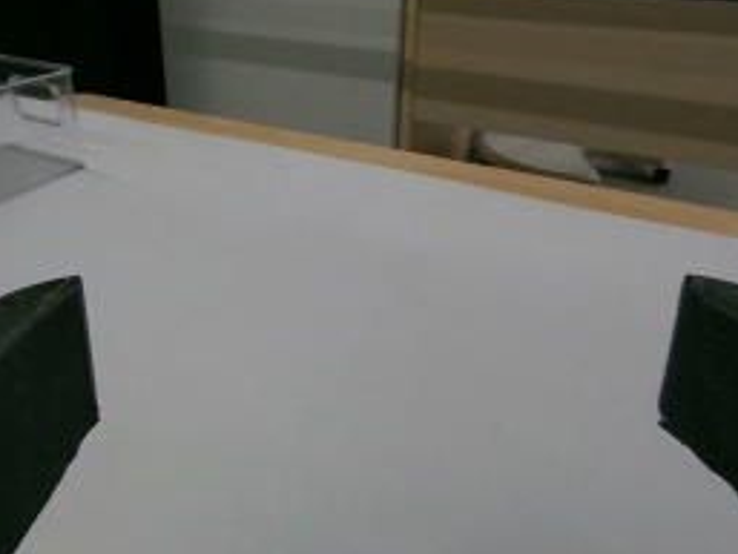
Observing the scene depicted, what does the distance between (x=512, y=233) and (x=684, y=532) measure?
0.208 meters

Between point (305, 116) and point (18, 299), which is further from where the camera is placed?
point (305, 116)

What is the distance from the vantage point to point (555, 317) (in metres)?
0.309

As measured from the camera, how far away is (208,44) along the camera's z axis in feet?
5.566

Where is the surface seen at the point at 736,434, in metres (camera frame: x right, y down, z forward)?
(0.048, 0.021, 0.085)

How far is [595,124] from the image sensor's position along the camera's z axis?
56.07 inches

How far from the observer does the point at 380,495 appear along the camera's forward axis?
21.3cm

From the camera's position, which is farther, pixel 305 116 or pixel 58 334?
pixel 305 116

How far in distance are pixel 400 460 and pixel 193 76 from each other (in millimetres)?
1747

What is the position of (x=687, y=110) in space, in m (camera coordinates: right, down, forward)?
(0.658, -0.346, 1.333)

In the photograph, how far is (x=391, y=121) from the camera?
1.577 meters

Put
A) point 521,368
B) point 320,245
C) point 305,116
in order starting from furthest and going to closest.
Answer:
point 305,116 > point 320,245 > point 521,368

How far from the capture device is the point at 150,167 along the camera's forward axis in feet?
1.509

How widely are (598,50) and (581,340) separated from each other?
4.029 ft

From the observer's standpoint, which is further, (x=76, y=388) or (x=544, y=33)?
(x=544, y=33)

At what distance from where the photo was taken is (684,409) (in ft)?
0.309

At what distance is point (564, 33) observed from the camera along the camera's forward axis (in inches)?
53.20

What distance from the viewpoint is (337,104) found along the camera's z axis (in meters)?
1.612

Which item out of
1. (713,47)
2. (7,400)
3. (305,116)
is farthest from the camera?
(305,116)

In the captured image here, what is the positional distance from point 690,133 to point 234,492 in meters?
1.404

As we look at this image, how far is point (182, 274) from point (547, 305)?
18.9 centimetres

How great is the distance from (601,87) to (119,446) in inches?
54.36

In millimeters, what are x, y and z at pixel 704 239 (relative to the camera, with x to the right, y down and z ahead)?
(197, -22, 381)
